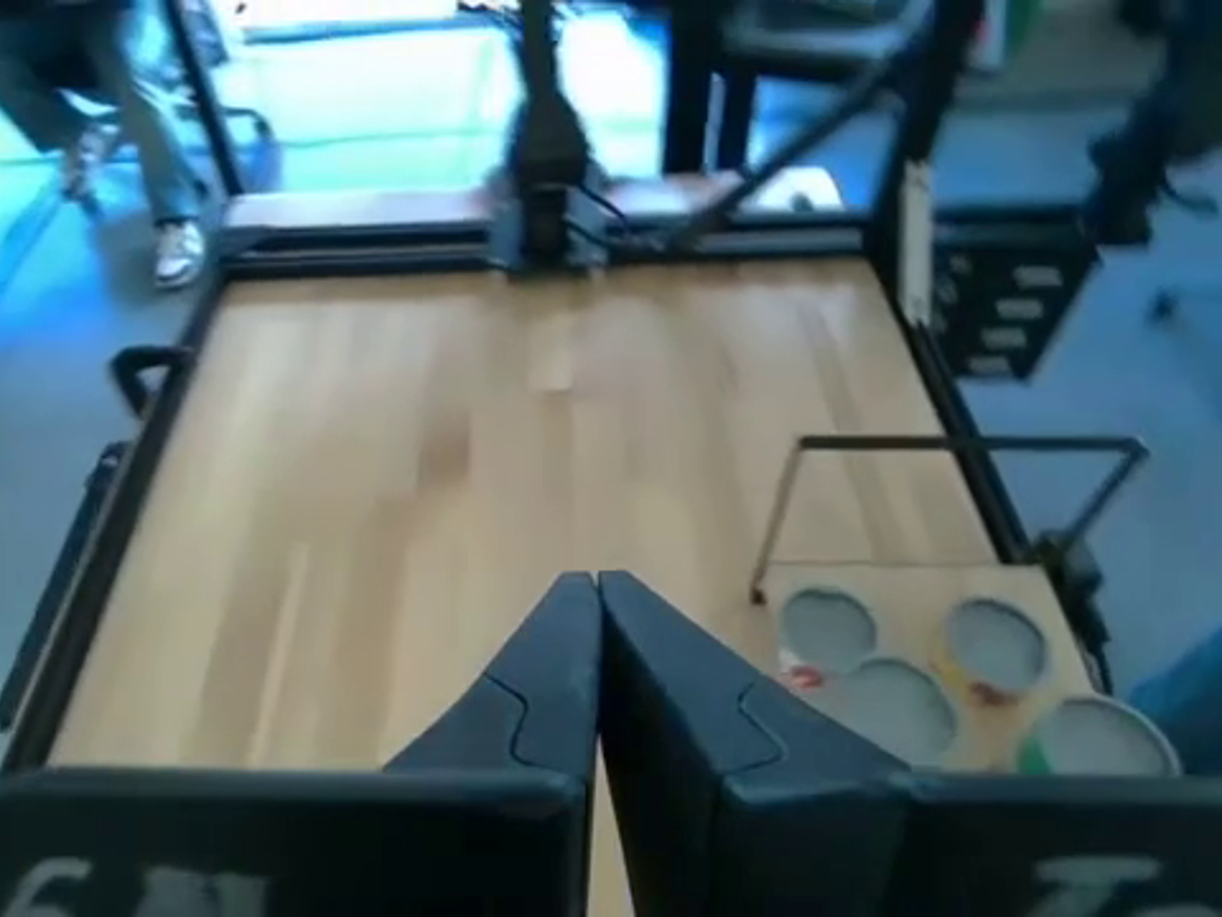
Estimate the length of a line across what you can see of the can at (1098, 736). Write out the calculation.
Real size ≈ 6.7 cm
Edges: (1027, 736), (1162, 736)
Size in the image = 1162 − 1027 = 135 px
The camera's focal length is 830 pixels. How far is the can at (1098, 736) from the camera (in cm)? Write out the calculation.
Distance from the camera = focal length × real size ÷ size in the image = 830 × 6.7 ÷ 135 = 41.2 cm
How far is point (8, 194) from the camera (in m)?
2.681
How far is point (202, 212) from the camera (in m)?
2.415
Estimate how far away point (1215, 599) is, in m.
1.455
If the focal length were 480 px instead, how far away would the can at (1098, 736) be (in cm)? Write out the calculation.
Distance from the camera = focal length × real size ÷ size in the image = 480 × 6.7 ÷ 135 = 23.8 cm
